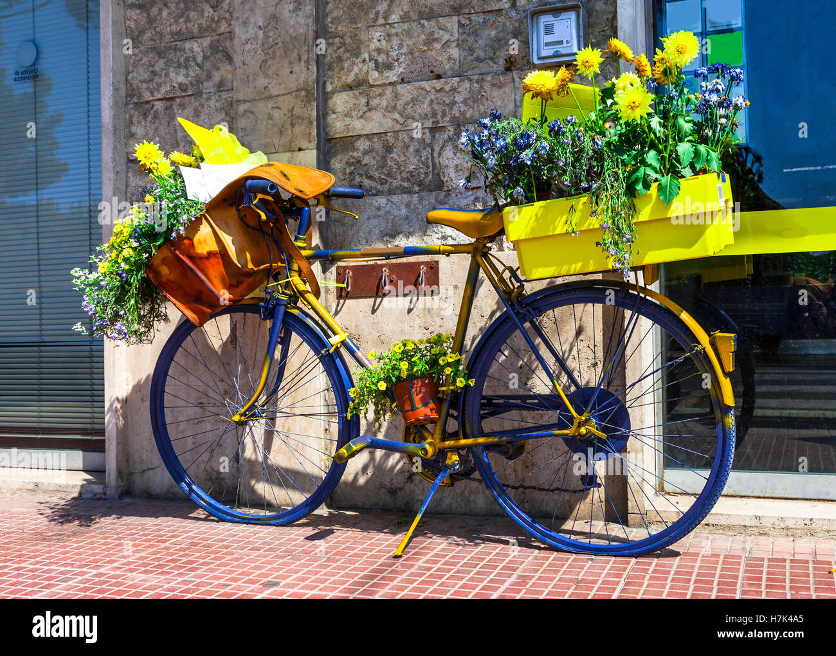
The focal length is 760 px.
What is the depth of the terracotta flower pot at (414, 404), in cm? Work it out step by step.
Edge pixels: (417, 377), (417, 425)
Physical size ≈ 22.2 cm
Size in pixels = 425 − 377 = 48 px
Distance = focal length × physical size / size in pixels = 760 × 22.2 / 48 = 351.5 cm
